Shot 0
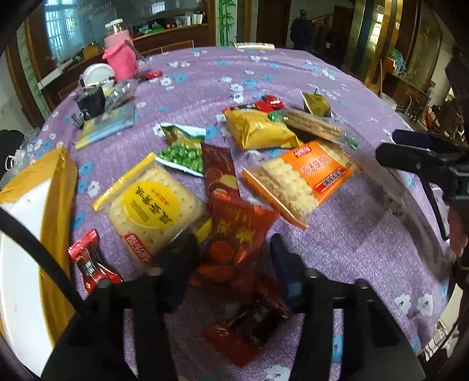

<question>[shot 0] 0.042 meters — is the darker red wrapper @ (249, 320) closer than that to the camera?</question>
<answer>nope</answer>
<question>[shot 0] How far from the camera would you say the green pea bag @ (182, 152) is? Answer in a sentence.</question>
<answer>The camera is separated from the green pea bag @ (182, 152) by 0.155 meters.</answer>
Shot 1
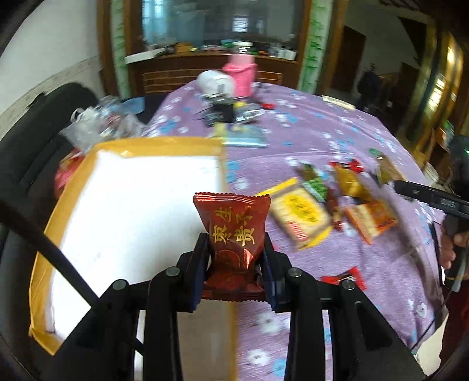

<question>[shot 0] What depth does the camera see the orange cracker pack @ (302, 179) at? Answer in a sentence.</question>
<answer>The camera is separated from the orange cracker pack @ (302, 179) by 0.141 meters.</answer>
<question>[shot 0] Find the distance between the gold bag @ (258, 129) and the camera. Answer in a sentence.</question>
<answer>The image puts the gold bag @ (258, 129) at a depth of 0.160 meters.</answer>
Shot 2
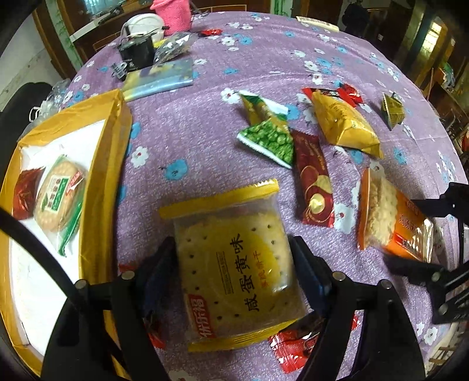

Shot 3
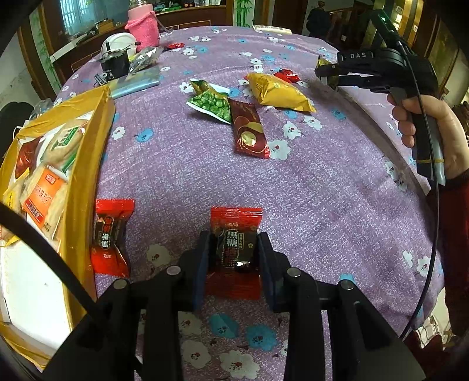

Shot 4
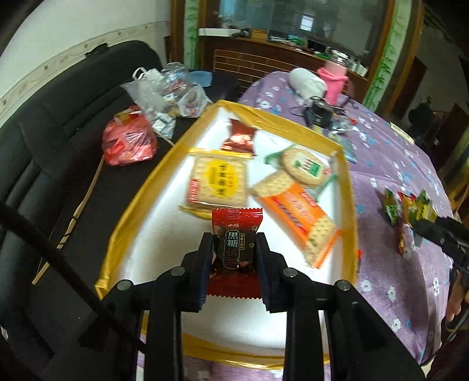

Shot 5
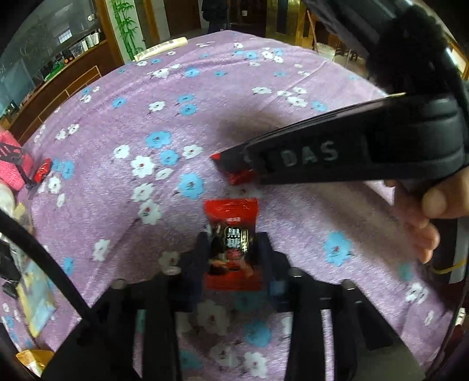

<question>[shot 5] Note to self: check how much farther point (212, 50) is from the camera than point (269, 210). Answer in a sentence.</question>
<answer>The additional distance from the camera to point (212, 50), beyond point (269, 210), is 0.158 meters.</answer>
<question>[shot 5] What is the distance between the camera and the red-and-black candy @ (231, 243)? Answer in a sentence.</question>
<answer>The depth of the red-and-black candy @ (231, 243) is 0.112 meters.</answer>
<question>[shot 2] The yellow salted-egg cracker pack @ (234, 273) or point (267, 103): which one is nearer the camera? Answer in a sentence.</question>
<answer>Depth-wise, of the yellow salted-egg cracker pack @ (234, 273) and point (267, 103), the nearer is the yellow salted-egg cracker pack @ (234, 273).</answer>
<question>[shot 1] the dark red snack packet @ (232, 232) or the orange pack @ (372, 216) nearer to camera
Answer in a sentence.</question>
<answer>Out of the dark red snack packet @ (232, 232) and the orange pack @ (372, 216), closest to the camera is the dark red snack packet.</answer>
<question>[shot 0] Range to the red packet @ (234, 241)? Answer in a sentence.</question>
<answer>From the lens, the red packet @ (234, 241) is about 0.112 meters away.</answer>
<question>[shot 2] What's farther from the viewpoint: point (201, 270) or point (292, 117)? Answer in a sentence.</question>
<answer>When point (201, 270) and point (292, 117) are compared by camera distance, the farther is point (292, 117).</answer>
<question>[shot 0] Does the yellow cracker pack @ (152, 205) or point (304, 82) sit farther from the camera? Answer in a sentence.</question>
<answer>Depth comparison of the yellow cracker pack @ (152, 205) and point (304, 82): the farther is point (304, 82).</answer>
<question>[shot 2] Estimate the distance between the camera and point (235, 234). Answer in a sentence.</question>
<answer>Relative to the camera, point (235, 234) sits at a depth of 0.104 meters.</answer>
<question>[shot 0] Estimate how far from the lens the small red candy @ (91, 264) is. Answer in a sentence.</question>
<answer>Along the camera's viewing axis, the small red candy @ (91, 264) is 0.102 meters out.</answer>
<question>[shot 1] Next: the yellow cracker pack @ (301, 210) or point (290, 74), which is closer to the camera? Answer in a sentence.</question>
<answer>In the comparison between the yellow cracker pack @ (301, 210) and point (290, 74), the closer to the camera is the yellow cracker pack @ (301, 210).</answer>
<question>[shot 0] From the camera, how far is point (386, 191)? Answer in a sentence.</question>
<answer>The range from the camera to point (386, 191) is 0.163 meters.</answer>
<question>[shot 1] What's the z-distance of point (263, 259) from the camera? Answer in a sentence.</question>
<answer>From where the picture was taken, point (263, 259) is about 0.093 meters away.</answer>
